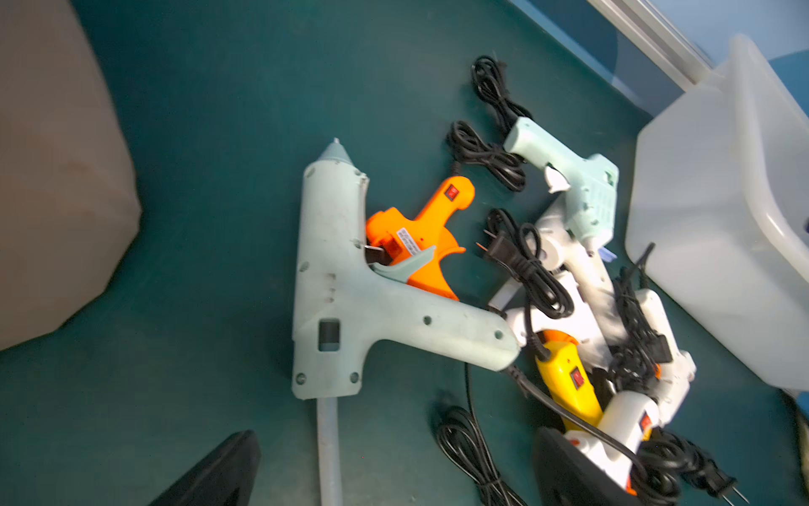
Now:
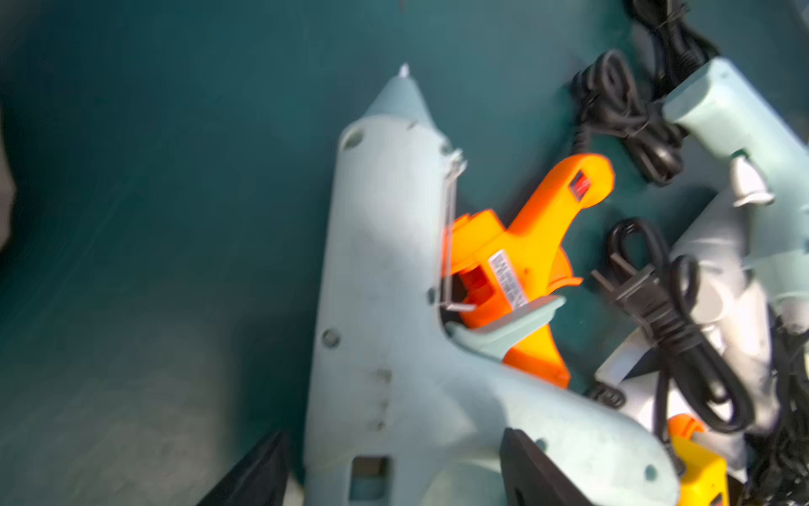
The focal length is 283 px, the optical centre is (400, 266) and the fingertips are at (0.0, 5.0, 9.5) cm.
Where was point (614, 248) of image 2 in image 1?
[489, 229]
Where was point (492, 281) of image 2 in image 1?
[400, 244]
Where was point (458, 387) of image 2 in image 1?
[374, 287]
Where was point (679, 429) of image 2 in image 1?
[552, 340]
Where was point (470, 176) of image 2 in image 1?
[388, 194]
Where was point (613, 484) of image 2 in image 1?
[475, 340]
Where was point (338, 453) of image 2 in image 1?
[310, 316]
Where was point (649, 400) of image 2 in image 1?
[520, 314]
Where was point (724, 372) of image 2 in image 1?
[553, 284]
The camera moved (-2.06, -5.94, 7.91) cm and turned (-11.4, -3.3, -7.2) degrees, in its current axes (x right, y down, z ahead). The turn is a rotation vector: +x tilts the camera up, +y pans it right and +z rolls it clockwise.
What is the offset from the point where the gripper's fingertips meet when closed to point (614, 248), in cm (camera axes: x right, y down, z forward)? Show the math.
In image 1: (489, 229)
Lens distortion: small
Without the rotation = (489, 229) rotated by (11.4, 3.3, 7.2) degrees = (520, 182)
Parallax in x = 520 - 614 = -94 px
Pixels from centre = 520 - 400 = 120 px
Depth = (focal length * move right - pixels from centre * move ahead) / parallax = (283 * (-2.06) - 120 * 7.91) / (-94) = (-582.98 - 949.2) / (-94) = -1532.18 / (-94) = 16.3 cm
Right of the camera = (x - centre x) * depth / focal length = (614 - 400) * 16.3 / 283 = 12.3 cm
Down from the camera = (y - centre y) * depth / focal length = (248 - 266) * 16.3 / 283 = -1.0 cm
Offset = (right, down, depth) - fingertips = (12.3, -1.0, 16.3) - (0.0, 5.0, 9.5) = (12.3, -6.0, 6.8) cm
Between the fingers? no
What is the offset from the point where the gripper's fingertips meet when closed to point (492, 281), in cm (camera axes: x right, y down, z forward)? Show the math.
In image 1: (400, 244)
Lens distortion: small
Without the rotation = (400, 244) rotated by (11.4, 3.3, 7.2) degrees = (423, 187)
Parallax in y = 187 - 281 = -94 px
Pixels from centre = 187 - 266 = -79 px
Depth = (focal length * move down - pixels from centre * move ahead) / parallax = (283 * (-5.94) - (-79) * 7.91) / (-94) = (-1681.02 - (-624.89)) / (-94) = -1056.13 / (-94) = 11.2 cm
Right of the camera = (x - centre x) * depth / focal length = (492 - 400) * 11.2 / 283 = 3.6 cm
Down from the camera = (y - centre y) * depth / focal length = (281 - 266) * 11.2 / 283 = 0.6 cm
Offset = (right, down, depth) - fingertips = (3.6, 0.6, 11.2) - (0.0, 5.0, 9.5) = (3.6, -4.4, 1.7) cm
Between the fingers? no
